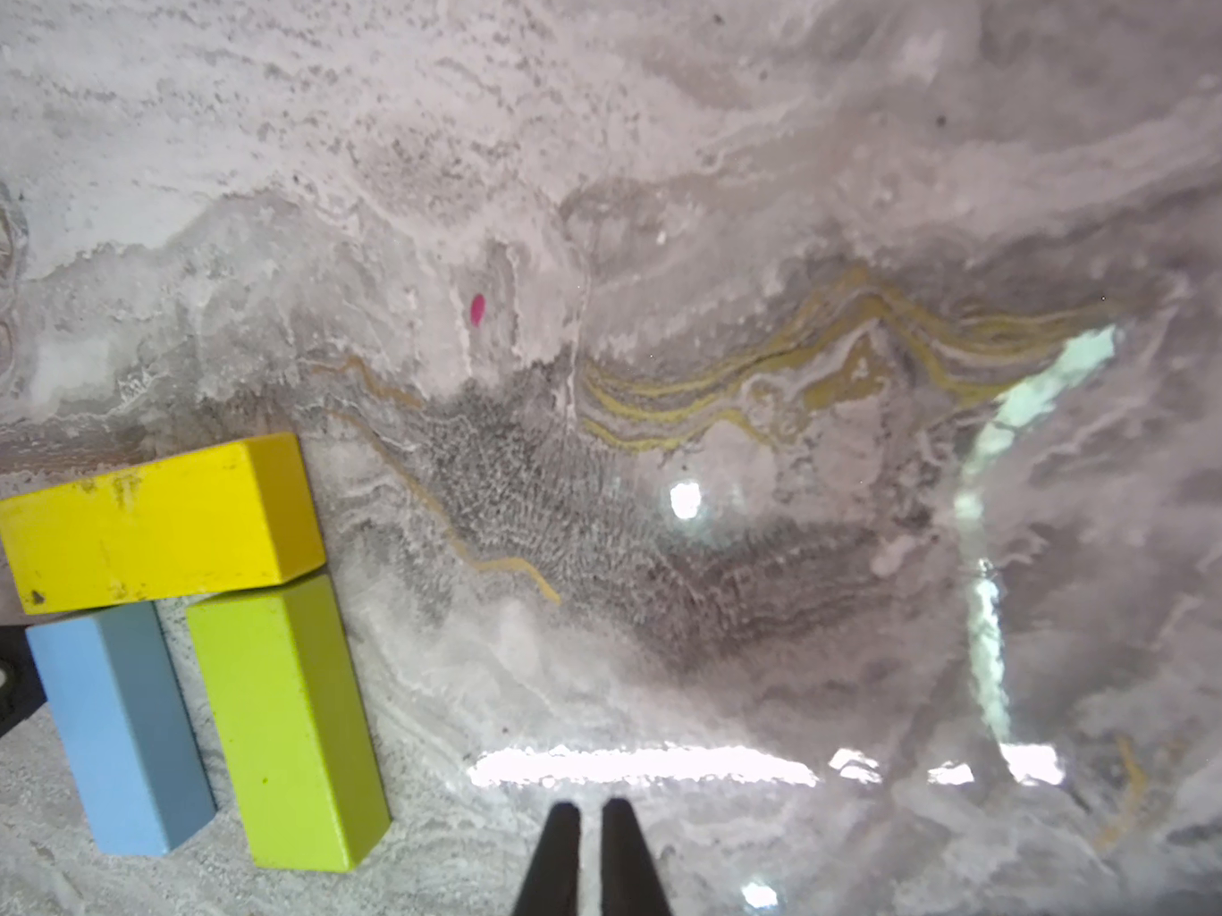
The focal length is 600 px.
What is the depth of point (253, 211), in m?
0.127
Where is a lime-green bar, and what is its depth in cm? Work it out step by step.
Pixel: (270, 636)
Edge pixels: (257, 591), (328, 870)
Span in pixels = √((328 − 257)² + (870 − 591)²) = 288 px
True span ≈ 6.0 cm
Distance = focal length × true span ÷ span in pixels = 600 × 6.0 ÷ 288 = 12.5 cm
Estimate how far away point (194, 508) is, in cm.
12.8
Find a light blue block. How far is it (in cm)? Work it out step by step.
Pixel: (103, 659)
Edge pixels: (88, 614), (162, 854)
Span in pixels = √((162 − 88)² + (854 − 614)²) = 251 px
True span ≈ 6.0 cm
Distance = focal length × true span ÷ span in pixels = 600 × 6.0 ÷ 251 = 14.3 cm
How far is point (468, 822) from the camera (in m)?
0.138
